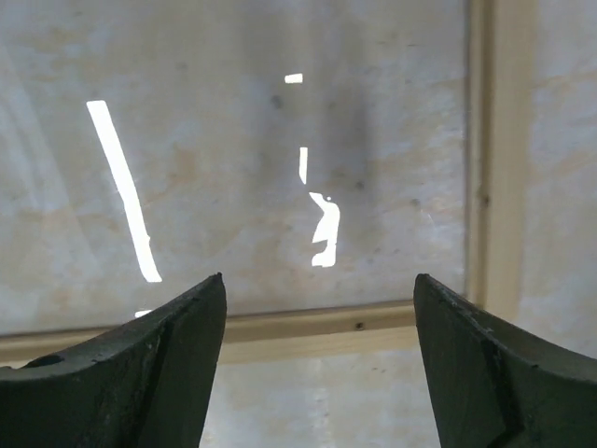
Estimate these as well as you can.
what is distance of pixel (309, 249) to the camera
approximately 21.5 cm
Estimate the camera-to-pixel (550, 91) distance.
approximately 17.3 cm
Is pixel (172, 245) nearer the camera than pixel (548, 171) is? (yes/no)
no
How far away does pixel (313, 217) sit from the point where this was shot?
approximately 20.8 cm
